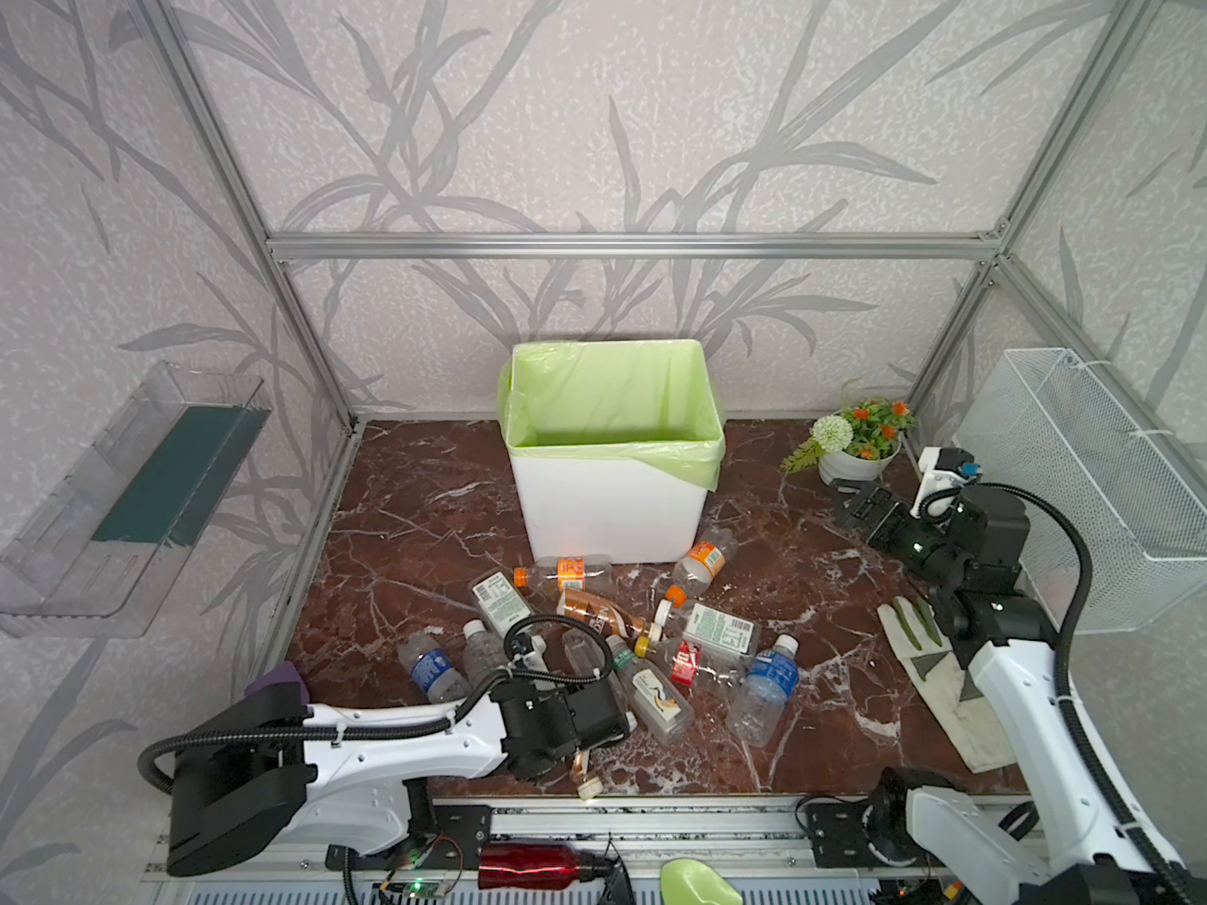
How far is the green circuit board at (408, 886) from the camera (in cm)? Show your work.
Edge pixels: (370, 886), (447, 886)
Physical size ≈ 9.0 cm
Apparent size = 447 - 370 = 77 px
Focal length ≈ 590 px
Depth = focal length * physical size / apparent size = 590 * 9.0 / 77 = 69.0 cm
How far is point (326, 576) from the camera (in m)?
1.002
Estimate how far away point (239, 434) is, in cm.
72.5
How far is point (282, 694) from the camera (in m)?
0.455
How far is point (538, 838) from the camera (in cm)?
76.7
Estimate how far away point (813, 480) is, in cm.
114.9
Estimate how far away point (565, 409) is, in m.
0.995
